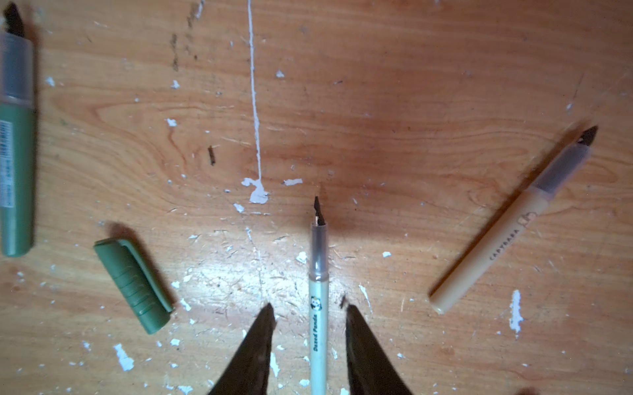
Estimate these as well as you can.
What's the straight-line gap from fingertip to the tan pen at 535,198? (Unit: metres)

0.131 m

